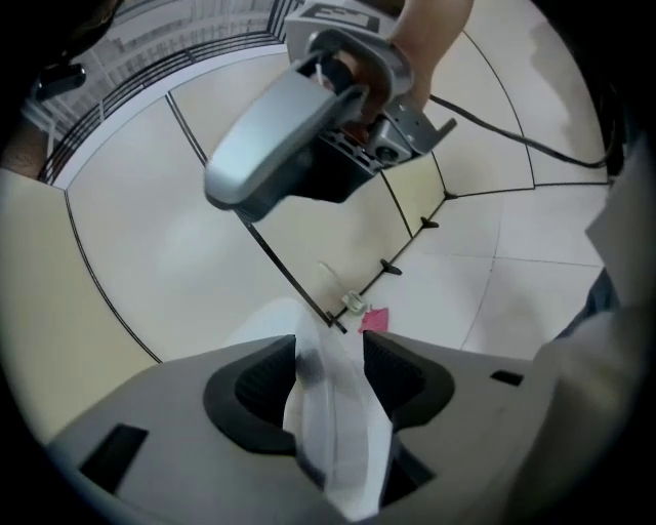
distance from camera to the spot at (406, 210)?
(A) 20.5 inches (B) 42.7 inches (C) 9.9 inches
(B) 42.7 inches
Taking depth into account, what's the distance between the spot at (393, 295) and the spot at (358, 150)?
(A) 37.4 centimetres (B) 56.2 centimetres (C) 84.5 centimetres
(C) 84.5 centimetres
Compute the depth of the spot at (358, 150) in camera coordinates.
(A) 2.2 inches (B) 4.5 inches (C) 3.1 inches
(B) 4.5 inches
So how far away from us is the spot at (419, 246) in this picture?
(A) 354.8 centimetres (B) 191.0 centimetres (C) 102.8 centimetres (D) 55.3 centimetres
(C) 102.8 centimetres
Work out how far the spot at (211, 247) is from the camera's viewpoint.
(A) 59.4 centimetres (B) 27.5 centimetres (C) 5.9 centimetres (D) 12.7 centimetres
(A) 59.4 centimetres
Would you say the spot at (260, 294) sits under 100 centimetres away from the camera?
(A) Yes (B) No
(A) Yes
